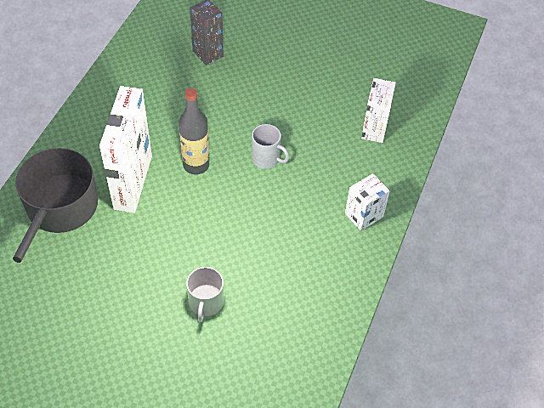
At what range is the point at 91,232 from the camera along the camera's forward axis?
7.387 feet

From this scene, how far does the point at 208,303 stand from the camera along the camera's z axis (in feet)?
6.785

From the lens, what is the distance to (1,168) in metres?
3.196

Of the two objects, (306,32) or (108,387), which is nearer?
(108,387)

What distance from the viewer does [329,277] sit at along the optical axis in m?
2.195

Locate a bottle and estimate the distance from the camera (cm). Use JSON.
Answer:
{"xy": [194, 136], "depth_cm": 223.0}

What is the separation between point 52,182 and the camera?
7.662 feet

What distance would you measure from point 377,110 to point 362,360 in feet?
2.951

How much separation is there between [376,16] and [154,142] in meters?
0.868

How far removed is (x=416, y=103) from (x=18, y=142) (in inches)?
62.80

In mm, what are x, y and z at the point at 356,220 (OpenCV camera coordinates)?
(228, 45, 2269)

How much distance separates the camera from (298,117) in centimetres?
249.9

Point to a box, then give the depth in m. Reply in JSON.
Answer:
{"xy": [378, 110], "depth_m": 2.344}

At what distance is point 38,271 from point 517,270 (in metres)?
1.697

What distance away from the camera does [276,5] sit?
9.080ft

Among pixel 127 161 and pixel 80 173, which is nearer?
pixel 127 161

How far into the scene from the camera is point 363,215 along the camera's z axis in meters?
2.220

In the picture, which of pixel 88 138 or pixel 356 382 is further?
pixel 356 382

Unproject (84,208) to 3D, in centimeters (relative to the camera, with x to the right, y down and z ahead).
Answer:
(-49.3, 1.2, 221.9)
